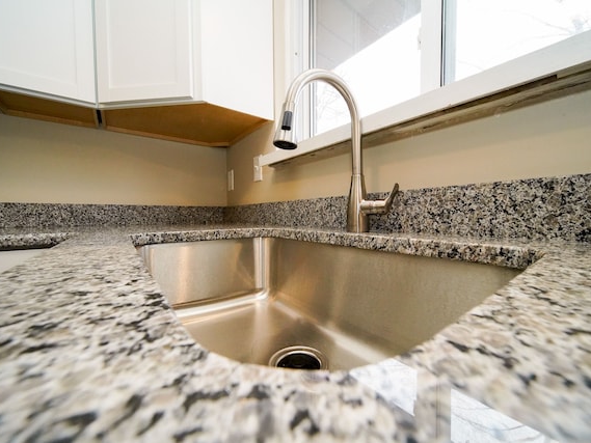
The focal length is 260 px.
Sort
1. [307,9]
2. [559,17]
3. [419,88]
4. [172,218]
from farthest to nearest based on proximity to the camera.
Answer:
[172,218], [307,9], [419,88], [559,17]

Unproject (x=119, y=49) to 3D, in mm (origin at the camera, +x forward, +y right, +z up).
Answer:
(1036, -685, 675)

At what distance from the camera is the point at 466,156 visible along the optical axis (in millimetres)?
567

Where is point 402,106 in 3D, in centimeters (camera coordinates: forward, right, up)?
(63, 26, 28)

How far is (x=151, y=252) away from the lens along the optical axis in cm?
71

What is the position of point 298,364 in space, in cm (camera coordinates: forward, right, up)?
(55, 1, -31)

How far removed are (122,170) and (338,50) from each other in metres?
1.22

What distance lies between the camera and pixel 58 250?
0.43 m

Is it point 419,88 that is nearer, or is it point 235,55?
point 419,88

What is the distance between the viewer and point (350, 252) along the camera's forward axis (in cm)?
61

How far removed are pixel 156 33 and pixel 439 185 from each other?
3.86ft

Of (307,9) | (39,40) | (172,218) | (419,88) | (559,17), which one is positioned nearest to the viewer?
(559,17)

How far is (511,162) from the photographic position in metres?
0.50

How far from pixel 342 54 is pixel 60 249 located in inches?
42.5

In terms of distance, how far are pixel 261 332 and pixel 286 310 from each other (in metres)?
0.12

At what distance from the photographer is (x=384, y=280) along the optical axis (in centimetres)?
53

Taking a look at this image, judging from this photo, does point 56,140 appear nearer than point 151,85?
No

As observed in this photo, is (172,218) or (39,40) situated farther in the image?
(172,218)

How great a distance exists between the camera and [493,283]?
0.38 metres

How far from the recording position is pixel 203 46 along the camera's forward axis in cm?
104

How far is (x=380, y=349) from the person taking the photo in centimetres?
52

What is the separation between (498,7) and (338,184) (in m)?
0.57

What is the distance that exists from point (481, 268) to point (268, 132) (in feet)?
3.64
